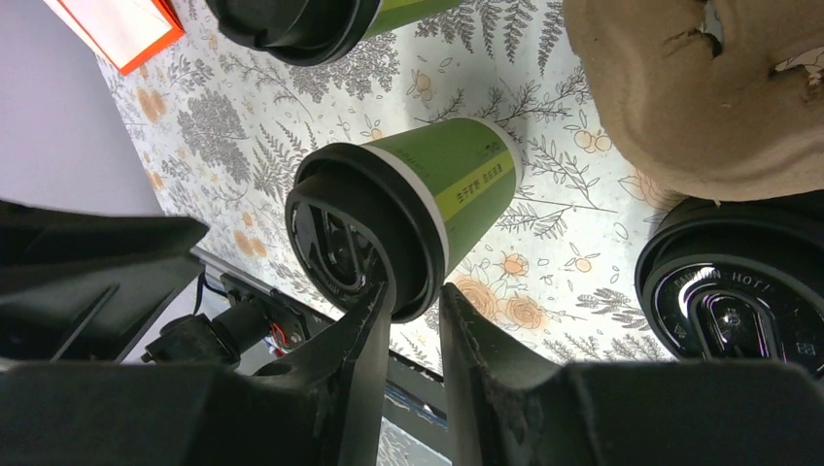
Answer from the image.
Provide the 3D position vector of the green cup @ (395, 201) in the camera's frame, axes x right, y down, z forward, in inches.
[-0.3, -0.6, 6.4]
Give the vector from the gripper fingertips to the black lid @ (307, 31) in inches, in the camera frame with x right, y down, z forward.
[-1.4, -3.5, -0.3]
